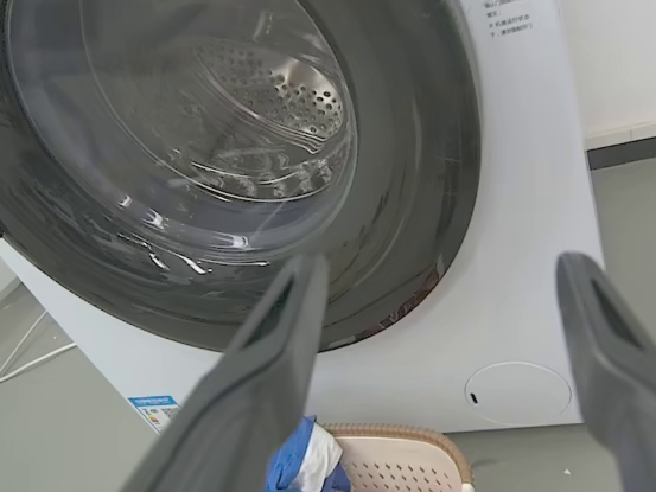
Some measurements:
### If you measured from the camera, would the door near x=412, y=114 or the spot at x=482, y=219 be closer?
The door near x=412, y=114 sits closer.

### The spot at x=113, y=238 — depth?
The depth is 609 mm.

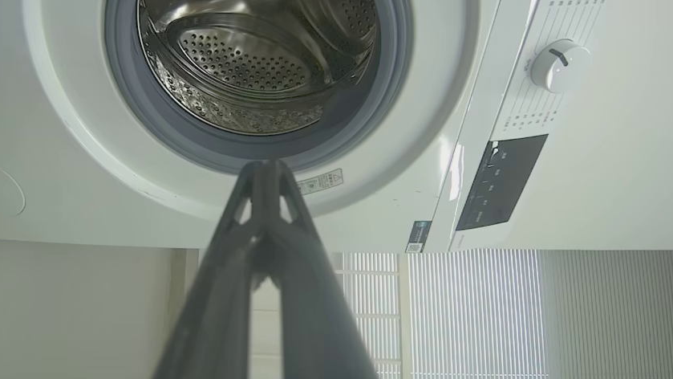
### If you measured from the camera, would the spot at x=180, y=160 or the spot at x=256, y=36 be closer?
The spot at x=180, y=160 sits closer.

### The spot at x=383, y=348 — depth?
The depth is 1861 mm.

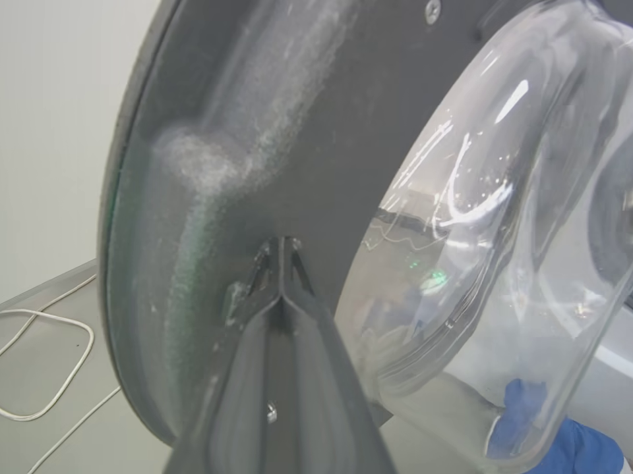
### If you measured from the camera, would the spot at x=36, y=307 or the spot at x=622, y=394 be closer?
The spot at x=622, y=394 sits closer.

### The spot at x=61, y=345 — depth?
The depth is 626 mm.

